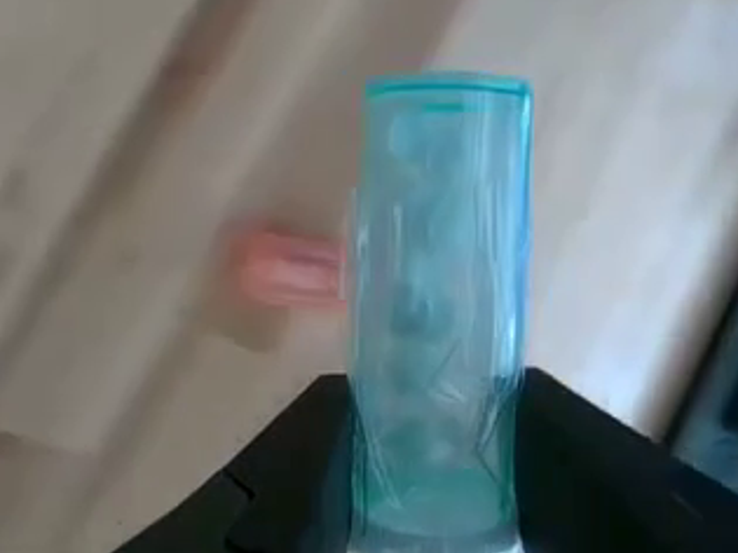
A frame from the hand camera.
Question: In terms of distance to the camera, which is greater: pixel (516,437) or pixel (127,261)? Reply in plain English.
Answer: When pixel (516,437) and pixel (127,261) are compared by camera distance, the farther is pixel (127,261).

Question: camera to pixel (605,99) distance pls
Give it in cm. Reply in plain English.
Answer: The photo places pixel (605,99) at a depth of 35.2 centimeters.

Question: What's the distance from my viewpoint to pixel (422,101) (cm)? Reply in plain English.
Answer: Pixel (422,101) is at a depth of 9.9 centimeters.

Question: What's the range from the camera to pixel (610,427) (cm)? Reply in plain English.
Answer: Pixel (610,427) lies at roughly 8.6 centimeters from the camera.

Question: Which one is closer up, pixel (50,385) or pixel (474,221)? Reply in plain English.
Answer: From the camera's viewpoint, the closer of pixel (50,385) and pixel (474,221) is pixel (474,221).

